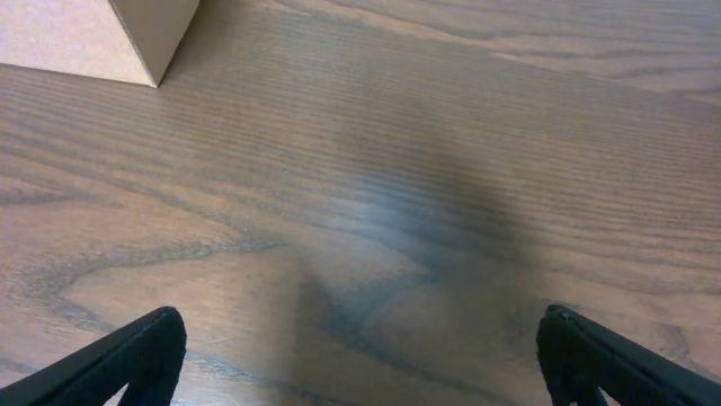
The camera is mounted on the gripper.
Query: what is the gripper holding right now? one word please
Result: nothing
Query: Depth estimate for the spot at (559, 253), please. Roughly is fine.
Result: approx. 204 mm
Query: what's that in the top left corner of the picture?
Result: corner of a tan box-like object
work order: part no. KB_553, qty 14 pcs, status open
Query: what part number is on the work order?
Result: KB_553
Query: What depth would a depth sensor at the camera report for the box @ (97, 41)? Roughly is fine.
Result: approx. 202 mm
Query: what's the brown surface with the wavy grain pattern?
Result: it looks like a wooden tabletop.
